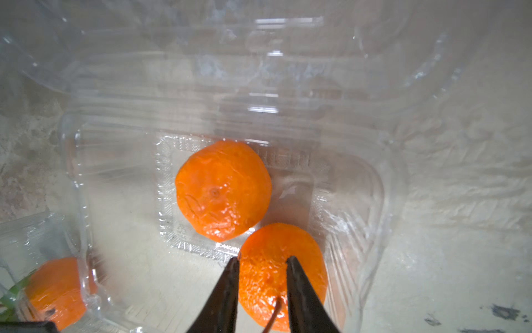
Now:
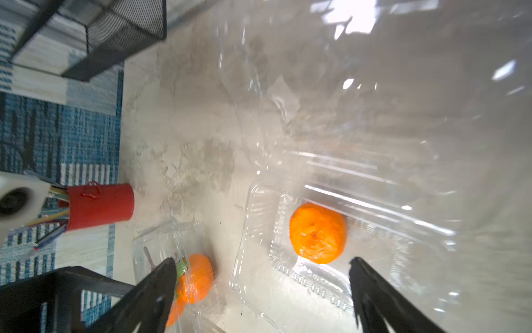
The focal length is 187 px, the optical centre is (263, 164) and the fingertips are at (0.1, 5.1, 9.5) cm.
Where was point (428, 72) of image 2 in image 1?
out of view
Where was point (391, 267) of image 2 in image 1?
[311, 206]
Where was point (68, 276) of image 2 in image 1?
out of view
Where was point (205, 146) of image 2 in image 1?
[25, 86]
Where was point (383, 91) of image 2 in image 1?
out of view
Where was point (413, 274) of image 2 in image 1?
[337, 209]
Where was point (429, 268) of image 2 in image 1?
[355, 197]
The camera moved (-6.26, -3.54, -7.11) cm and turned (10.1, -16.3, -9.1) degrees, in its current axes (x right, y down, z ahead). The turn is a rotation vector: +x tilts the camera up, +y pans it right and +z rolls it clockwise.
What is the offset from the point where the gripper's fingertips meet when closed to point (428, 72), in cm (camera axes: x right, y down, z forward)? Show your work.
Same point in image 1: out of view, so can't triangulate
Depth ~ 17.1 cm
Right of the camera ~ 15.2 cm
Down from the camera ~ -8.0 cm
Offset = (right, down, depth) - fingertips = (15.2, -8.0, 17.1) - (0.1, 5.1, 9.5) = (15.1, -13.1, 7.6) cm
If I closed now, would that point be between the fingertips? no
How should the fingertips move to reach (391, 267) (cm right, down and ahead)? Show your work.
Same point in image 1: (311, 206)
Lens distortion: small
With the camera's turn undone = (311, 206) rotated by (-10.1, 16.3, 9.1) degrees = (367, 264)
Disparity in x = 367 - 391 = -24 px
Pixels from centre = 367 - 263 = 104 px
Depth = (focal length * move right - pixels from centre * move ahead) / disparity = (187 * (-6.26) - 104 * (-7.11)) / (-24) = (-1170.62 - (-739.44)) / (-24) = -431.18 / (-24) = 18.0 cm
Right of the camera ~ 12.4 cm
Down from the camera ~ 9.2 cm
Offset = (right, down, depth) - fingertips = (12.4, 9.2, 18.0) - (0.1, 5.1, 9.5) = (12.3, 4.1, 8.5) cm
If I closed now, would that point be between the fingertips? no
